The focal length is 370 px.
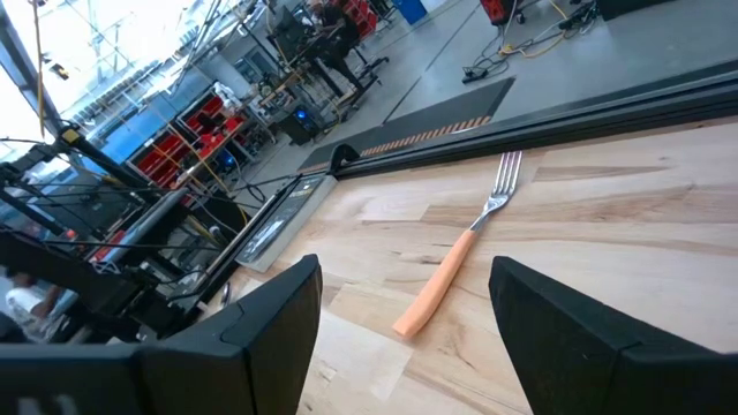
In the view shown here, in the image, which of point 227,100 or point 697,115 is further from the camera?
point 227,100

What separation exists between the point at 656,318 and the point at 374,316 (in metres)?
0.221

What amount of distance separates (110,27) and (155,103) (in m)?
0.892

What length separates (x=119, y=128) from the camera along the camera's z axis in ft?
14.550

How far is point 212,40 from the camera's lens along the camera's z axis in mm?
4580

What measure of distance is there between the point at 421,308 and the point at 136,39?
5318 millimetres

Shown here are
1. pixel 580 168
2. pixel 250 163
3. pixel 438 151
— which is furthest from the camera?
pixel 250 163

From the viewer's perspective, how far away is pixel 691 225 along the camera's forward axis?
22.0 cm

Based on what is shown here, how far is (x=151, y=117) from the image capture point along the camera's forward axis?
4.532 metres

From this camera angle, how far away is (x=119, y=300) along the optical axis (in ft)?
1.955

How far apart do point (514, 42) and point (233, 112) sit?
11.299ft

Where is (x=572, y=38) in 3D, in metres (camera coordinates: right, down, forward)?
(1.387, -1.220, 2.605)

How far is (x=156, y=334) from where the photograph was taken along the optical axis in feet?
2.192

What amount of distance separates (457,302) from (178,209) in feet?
3.723

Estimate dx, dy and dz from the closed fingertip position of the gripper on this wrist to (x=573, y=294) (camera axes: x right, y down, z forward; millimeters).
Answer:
(32, -1, -30)

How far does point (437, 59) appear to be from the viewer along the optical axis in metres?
4.483

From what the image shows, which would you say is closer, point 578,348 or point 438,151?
point 578,348

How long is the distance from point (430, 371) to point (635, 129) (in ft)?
0.831

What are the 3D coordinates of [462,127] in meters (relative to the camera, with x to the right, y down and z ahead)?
(0.647, -0.624, 2.758)

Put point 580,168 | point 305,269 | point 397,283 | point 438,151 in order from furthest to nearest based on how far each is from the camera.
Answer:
point 438,151
point 397,283
point 580,168
point 305,269

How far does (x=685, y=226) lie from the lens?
0.729ft

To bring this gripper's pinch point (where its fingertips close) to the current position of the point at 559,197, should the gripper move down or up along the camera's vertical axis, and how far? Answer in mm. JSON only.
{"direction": "up", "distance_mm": 30}

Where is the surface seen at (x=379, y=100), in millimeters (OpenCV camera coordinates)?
(58, -1418, 4771)

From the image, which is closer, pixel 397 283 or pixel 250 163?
pixel 397 283

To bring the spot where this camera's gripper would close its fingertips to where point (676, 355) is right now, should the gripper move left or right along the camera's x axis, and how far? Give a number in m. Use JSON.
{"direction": "right", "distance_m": 0.035}

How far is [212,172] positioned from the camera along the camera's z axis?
16.074 feet

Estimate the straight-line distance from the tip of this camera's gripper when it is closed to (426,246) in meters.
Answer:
0.272
